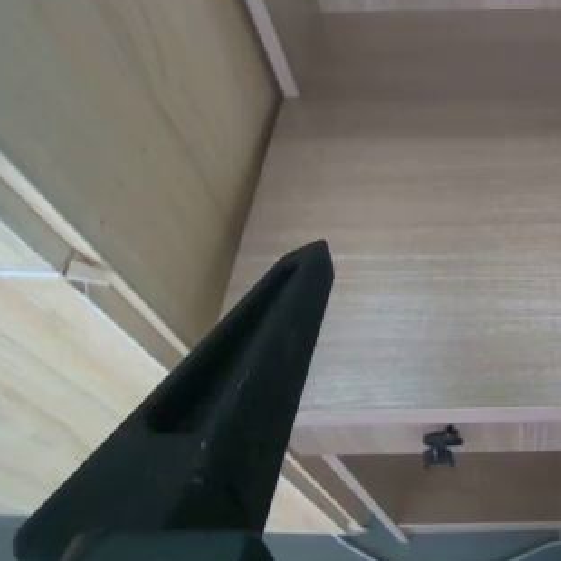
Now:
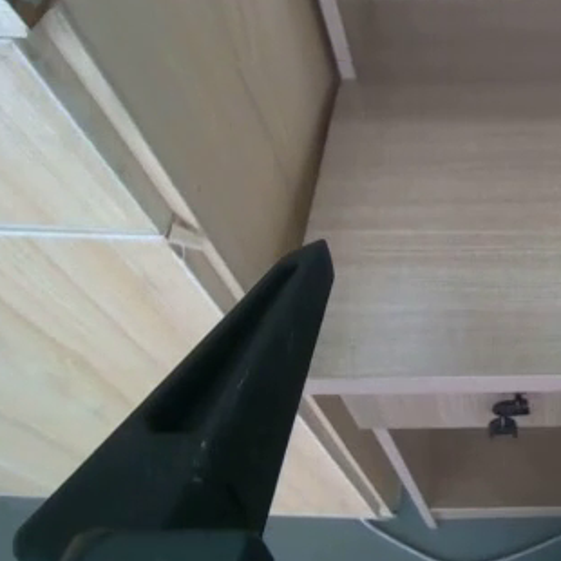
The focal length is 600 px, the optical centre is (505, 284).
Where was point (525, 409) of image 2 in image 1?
[458, 440]
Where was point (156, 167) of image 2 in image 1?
[43, 205]
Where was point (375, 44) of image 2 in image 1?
[321, 59]
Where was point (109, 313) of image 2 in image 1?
[25, 346]
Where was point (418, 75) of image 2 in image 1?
[363, 91]
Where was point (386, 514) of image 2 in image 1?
[356, 529]
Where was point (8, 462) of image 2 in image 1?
out of view
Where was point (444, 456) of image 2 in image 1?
[413, 471]
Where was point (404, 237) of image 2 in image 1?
[336, 263]
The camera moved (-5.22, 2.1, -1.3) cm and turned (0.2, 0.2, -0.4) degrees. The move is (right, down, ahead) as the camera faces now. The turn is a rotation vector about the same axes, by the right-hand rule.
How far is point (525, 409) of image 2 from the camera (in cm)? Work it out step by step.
Match in image 1: (458, 440)
Lens distortion: small
With the camera's turn undone = (458, 440) rotated by (-0.2, -0.2, 0.4) degrees = (455, 442)
Disparity in x = 455 - 525 = -70 px
Pixels from centre = 455 - 505 = -50 px
Depth = (focal length * move right - pixels from centre * move ahead) / disparity = (600 * (-5.22) - (-50) * (-1.3)) / (-70) = (-3132 - 65) / (-70) = -3197 / (-70) = 45.7 cm
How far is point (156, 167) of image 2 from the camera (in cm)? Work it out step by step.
Match in image 1: (43, 205)
Lens distortion: small
With the camera's turn undone = (43, 205) rotated by (-0.2, -0.2, 0.4) degrees = (40, 204)
Disparity in x = 40 - 156 = -116 px
Pixels from centre = 40 - 505 = -465 px
Depth = (focal length * move right - pixels from centre * move ahead) / disparity = (600 * (-5.22) - (-465) * (-1.3)) / (-116) = (-3132 - 604.5) / (-116) = -3736.5 / (-116) = 32.2 cm
